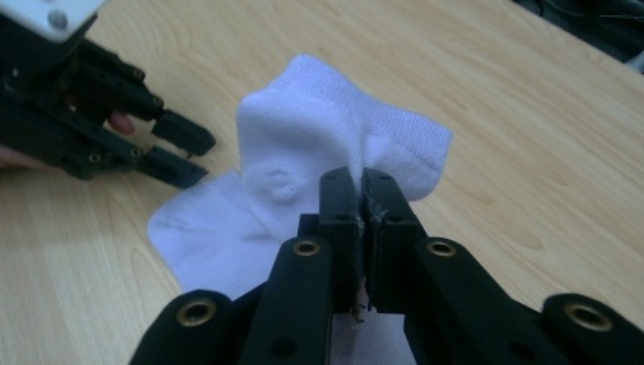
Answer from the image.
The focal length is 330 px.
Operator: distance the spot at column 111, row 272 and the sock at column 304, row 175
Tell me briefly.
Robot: Just about 161 mm.
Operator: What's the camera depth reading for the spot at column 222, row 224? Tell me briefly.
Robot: That's 219 mm.
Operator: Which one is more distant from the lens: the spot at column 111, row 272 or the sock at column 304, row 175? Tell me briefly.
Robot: The spot at column 111, row 272 is further away.
